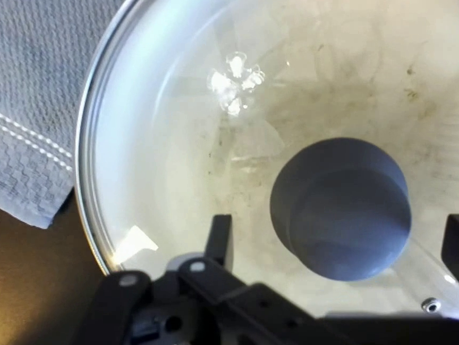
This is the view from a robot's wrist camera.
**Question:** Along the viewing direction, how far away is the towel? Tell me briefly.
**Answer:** Around 25.8 cm.

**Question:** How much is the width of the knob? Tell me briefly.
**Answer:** About 6.4 cm, judging by the image.

